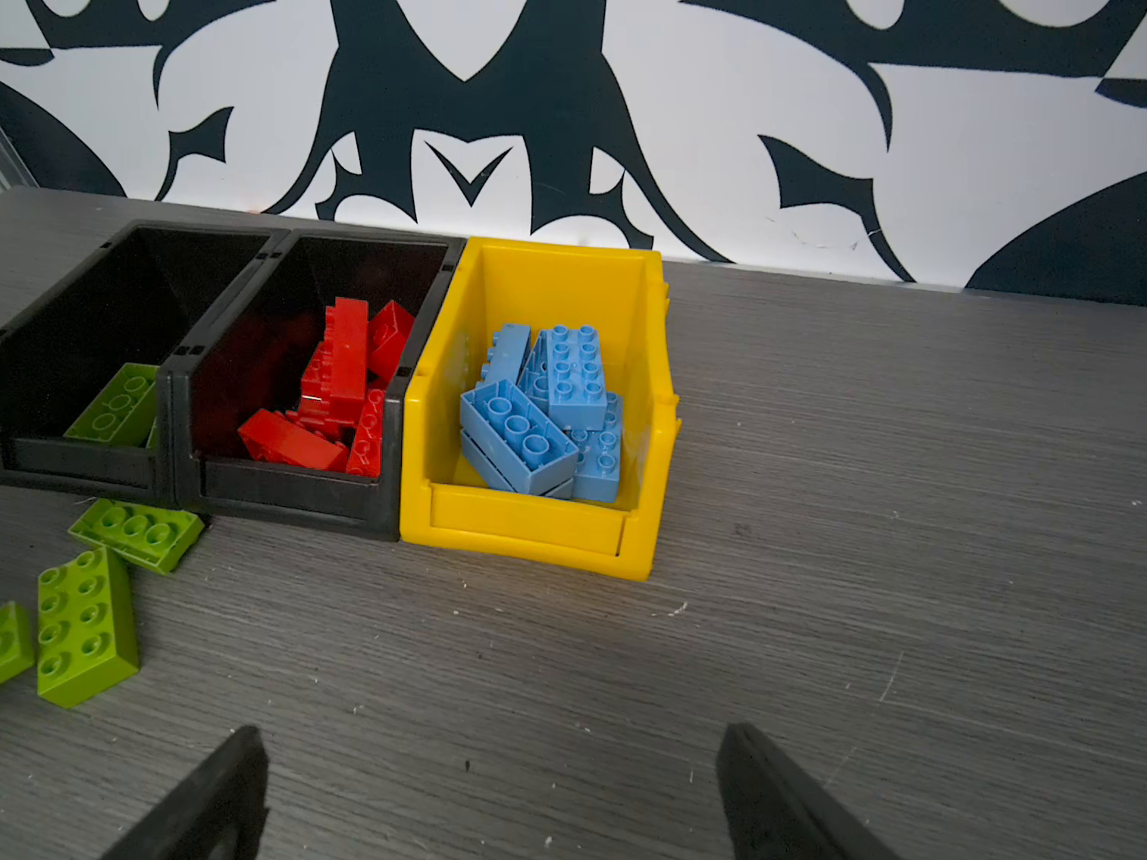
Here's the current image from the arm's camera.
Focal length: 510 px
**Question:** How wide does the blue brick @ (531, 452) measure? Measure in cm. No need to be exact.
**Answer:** About 4cm

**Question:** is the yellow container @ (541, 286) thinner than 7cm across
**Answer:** No

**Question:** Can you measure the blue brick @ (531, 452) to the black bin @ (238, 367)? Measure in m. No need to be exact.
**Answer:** About 0.17m

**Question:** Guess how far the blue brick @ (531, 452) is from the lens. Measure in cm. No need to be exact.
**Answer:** About 25cm

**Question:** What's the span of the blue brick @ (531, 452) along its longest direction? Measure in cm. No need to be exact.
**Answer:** About 7cm

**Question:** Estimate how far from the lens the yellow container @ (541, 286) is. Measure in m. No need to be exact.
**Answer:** About 0.32m

